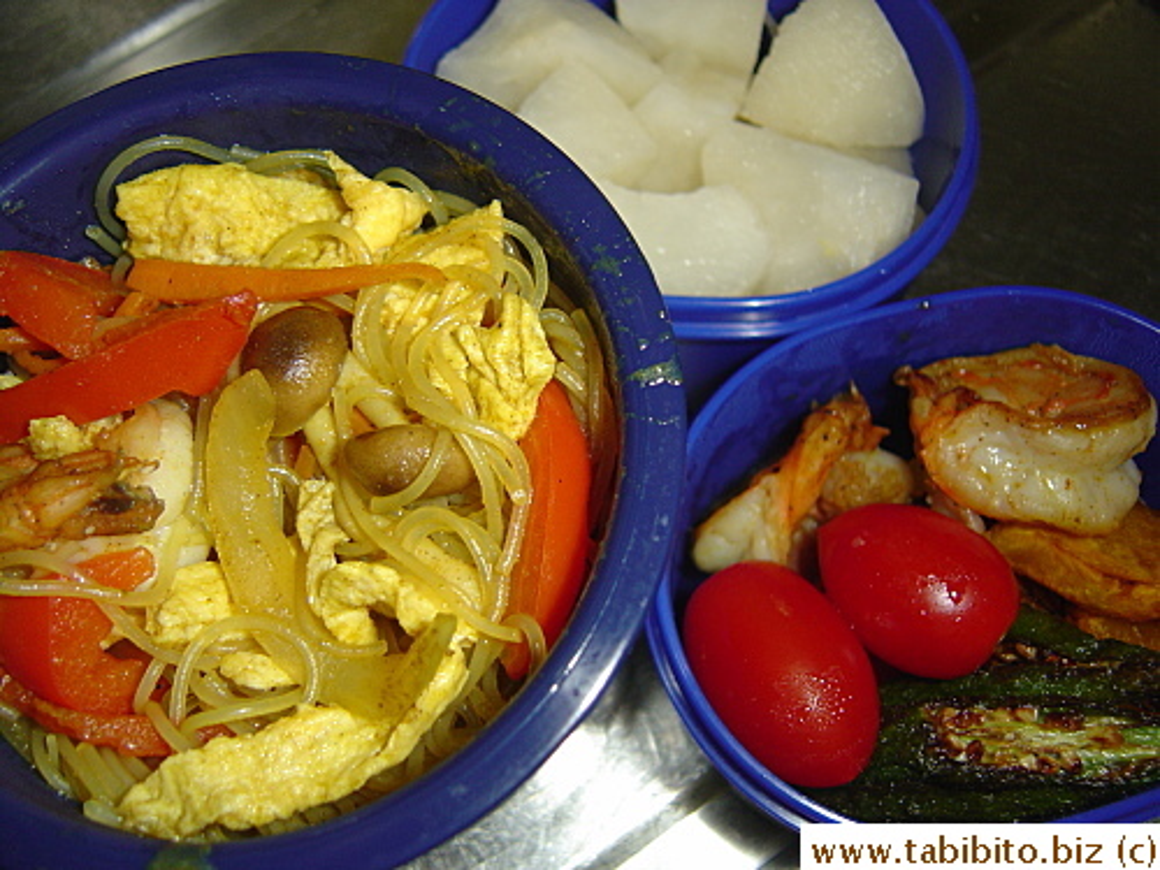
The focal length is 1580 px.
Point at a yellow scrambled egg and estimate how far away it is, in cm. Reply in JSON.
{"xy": [261, 214], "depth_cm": 24.3}
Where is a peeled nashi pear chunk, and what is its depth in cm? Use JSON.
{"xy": [810, 203], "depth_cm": 31.2}
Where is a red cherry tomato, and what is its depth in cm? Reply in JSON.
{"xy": [783, 673], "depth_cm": 26.5}
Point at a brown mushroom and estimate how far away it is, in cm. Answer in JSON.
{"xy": [404, 460], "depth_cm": 22.3}
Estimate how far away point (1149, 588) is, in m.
0.27
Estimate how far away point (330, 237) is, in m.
0.24
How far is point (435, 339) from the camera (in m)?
0.24
